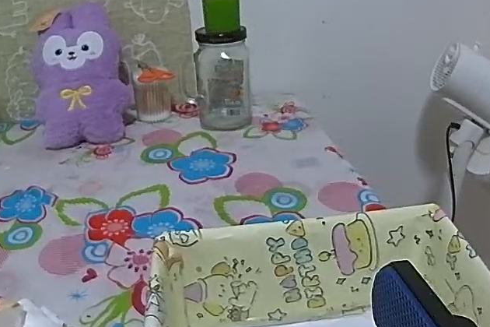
Question: Would carrying the purple plush toy to the yellow cartoon-print box at column 301, row 270 move it farther from the camera or closer to the camera?
Answer: closer

Question: Does the purple plush toy come in narrower than 0.06 m? (Y/N)
Answer: N

Question: To get to the yellow cartoon-print box at column 301, row 270 in this view, which way must the purple plush toy slide, left or right?
Answer: right

Question: To get to the purple plush toy, does the yellow cartoon-print box at column 301, row 270 need to travel up or down in the frame?
Answer: up

